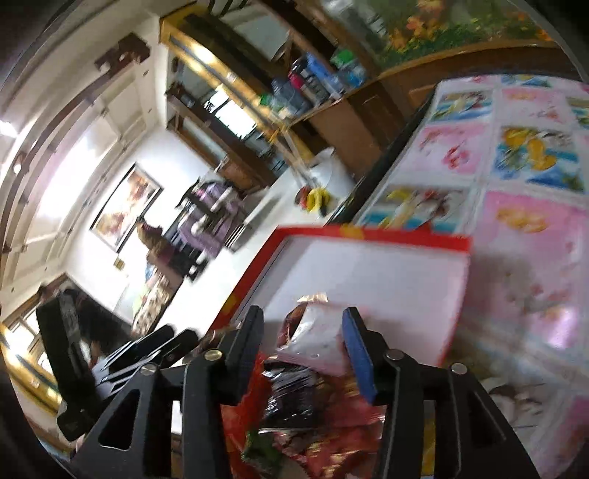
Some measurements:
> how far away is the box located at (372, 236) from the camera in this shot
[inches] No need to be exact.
8 inches
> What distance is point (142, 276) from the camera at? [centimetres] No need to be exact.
393 centimetres
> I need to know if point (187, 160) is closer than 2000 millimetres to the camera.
no
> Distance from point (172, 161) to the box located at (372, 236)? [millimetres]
4982 millimetres
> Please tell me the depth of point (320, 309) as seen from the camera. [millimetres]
172 millimetres
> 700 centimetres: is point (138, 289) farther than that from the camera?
no
